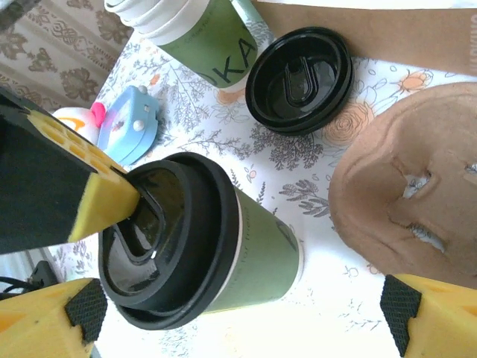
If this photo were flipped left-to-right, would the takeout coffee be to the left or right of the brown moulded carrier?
Right.
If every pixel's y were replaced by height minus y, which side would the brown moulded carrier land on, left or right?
Right.
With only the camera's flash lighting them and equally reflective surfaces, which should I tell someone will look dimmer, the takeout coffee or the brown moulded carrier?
The brown moulded carrier.
